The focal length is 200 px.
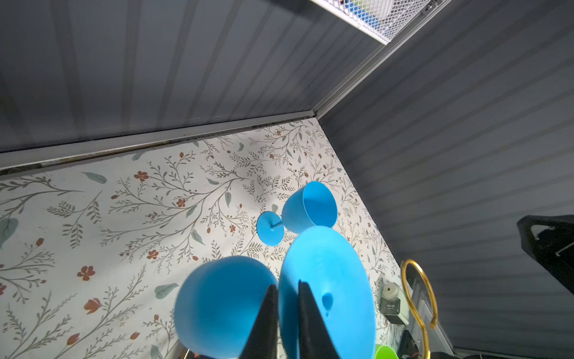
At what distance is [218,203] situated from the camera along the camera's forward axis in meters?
0.41

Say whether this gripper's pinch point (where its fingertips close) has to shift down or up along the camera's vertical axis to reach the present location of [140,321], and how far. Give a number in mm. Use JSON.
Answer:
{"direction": "down", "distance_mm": 134}

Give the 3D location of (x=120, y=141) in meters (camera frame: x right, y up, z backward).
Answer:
(-0.295, 0.063, -0.355)

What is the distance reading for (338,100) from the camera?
0.77m

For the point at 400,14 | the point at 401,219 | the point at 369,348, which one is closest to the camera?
the point at 369,348

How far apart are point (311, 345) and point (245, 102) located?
506 mm

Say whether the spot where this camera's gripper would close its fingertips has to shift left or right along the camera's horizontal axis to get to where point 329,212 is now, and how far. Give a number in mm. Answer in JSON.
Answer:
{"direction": "right", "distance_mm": 81}

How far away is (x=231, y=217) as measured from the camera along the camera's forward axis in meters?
0.42

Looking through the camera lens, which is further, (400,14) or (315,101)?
(315,101)

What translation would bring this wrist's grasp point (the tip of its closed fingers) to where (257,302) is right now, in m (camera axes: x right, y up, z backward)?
(-0.021, -0.034, -0.056)

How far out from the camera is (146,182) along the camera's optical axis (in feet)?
1.14

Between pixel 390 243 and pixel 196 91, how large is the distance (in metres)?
0.83

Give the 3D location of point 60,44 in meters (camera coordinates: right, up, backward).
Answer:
(-0.233, 0.130, -0.206)

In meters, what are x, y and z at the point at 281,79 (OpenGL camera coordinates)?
(-0.015, 0.230, -0.491)

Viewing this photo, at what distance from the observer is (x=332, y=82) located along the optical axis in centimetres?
69.3

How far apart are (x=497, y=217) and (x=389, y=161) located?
32.3 cm

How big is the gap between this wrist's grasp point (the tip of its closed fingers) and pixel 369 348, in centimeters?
6.1

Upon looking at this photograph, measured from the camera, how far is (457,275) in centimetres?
68.4

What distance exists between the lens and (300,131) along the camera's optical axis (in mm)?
686

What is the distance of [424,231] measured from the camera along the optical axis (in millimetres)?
712

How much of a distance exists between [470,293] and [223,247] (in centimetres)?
82.7

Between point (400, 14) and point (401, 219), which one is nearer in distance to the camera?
point (400, 14)

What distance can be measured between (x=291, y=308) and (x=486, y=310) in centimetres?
93.6

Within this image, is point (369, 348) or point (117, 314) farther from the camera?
point (117, 314)

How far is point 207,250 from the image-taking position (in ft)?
1.21

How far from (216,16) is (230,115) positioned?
0.846 feet

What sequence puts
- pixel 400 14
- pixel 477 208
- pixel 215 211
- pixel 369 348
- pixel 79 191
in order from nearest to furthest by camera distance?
pixel 369 348
pixel 400 14
pixel 79 191
pixel 215 211
pixel 477 208
